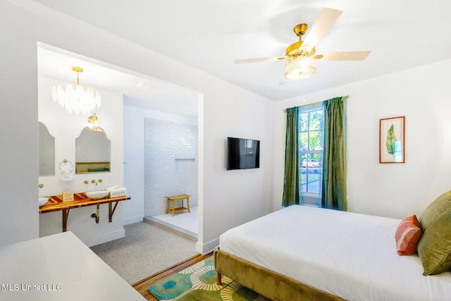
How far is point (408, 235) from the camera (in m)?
1.602
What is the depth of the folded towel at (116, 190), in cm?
317.8
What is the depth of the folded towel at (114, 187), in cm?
329.5
